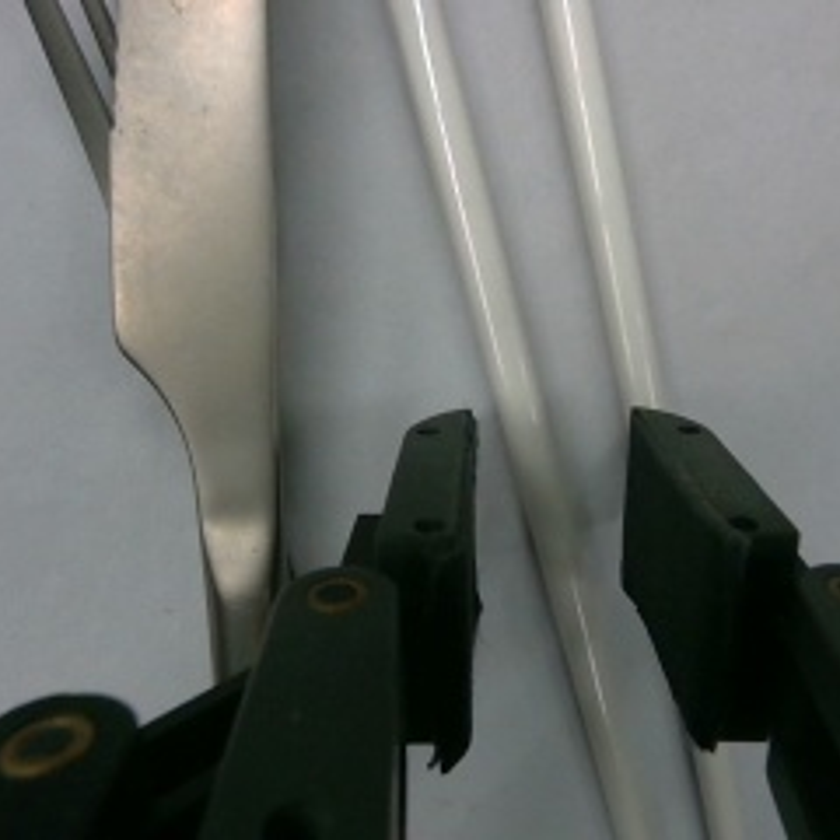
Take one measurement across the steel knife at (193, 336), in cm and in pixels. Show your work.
True size ≈ 1.9 cm
Opposite edges: (121, 339), (271, 334)
Apparent size = √((271 − 121)² + (339 − 334)²) = 150 px
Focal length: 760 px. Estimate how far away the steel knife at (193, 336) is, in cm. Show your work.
Distance = focal length × true size / apparent size = 760 × 1.9 / 150 = 9.6 cm
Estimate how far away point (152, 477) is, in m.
0.12
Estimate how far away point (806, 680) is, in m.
0.07
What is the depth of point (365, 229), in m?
0.11
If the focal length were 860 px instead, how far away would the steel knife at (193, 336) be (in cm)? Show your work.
Distance = focal length × true size / apparent size = 860 × 1.9 / 150 = 10.9 cm
